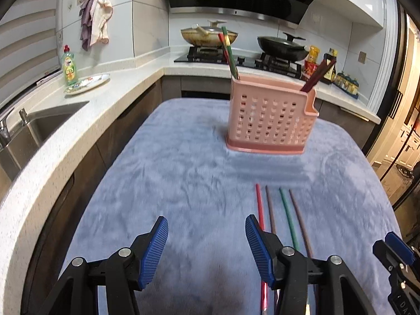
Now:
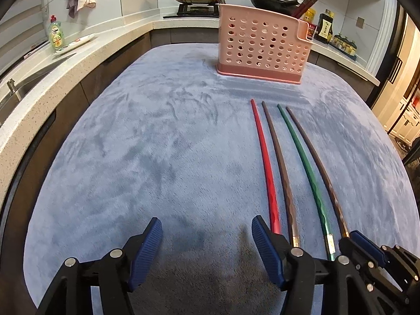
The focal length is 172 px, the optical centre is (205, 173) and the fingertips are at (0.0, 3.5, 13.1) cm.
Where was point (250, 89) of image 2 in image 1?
[256, 170]
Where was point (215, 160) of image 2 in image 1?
[222, 252]
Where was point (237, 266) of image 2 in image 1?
out of view
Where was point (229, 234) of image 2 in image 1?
[231, 307]
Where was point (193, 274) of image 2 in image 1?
out of view
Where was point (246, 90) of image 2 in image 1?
[252, 171]
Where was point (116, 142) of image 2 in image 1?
[138, 226]
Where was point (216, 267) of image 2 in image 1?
out of view
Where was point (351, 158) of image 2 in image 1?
[340, 232]
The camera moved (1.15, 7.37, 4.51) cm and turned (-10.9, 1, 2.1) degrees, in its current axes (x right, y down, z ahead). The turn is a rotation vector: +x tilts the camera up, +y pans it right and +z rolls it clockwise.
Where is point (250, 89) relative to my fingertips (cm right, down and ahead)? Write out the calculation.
In image 1: (256, 170)
Lens distortion: too large to triangulate
Estimated depth ≈ 26.0 cm
Right of the camera ≈ 7.6 cm
Down from the camera ≈ -14.2 cm
From the fingertips = (right, down, depth) - fingertips = (7.6, -14.2, 26.0) - (0.0, 3.5, 13.1) = (7.6, -17.7, 12.9) cm
Would closing now pinch that exact spot? no
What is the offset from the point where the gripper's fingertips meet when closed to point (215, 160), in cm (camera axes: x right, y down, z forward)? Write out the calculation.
In image 1: (222, 252)
Lens distortion: too large to triangulate
Estimated depth ≈ 17.7 cm
Right of the camera = (x - centre x) * depth / focal length = (215 - 205) * 17.7 / 172 = 1.0 cm
Down from the camera = (y - centre y) * depth / focal length = (160 - 173) * 17.7 / 172 = -1.3 cm
From the fingertips = (right, down, depth) - fingertips = (1.0, -1.3, 17.7) - (0.0, 3.5, 13.1) = (1.0, -4.8, 4.6) cm
Would closing now pinch that exact spot? no
